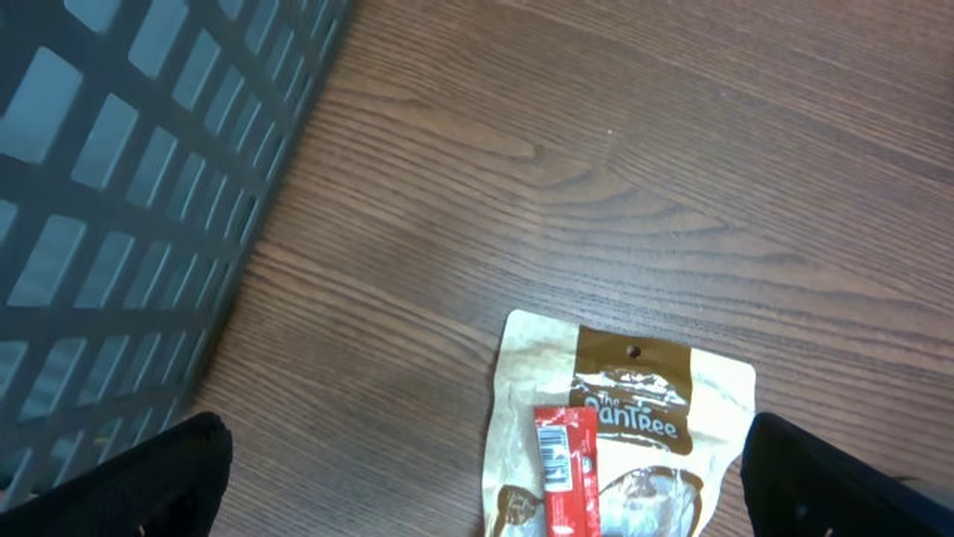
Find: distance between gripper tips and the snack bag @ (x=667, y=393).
21.5 cm
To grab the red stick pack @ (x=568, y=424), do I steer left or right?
right
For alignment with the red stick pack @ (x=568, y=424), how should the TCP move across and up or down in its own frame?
4.8 cm right; 11.7 cm down
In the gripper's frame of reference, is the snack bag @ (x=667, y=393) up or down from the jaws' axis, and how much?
11.3 cm down
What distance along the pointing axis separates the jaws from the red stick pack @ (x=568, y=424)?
12.7 cm
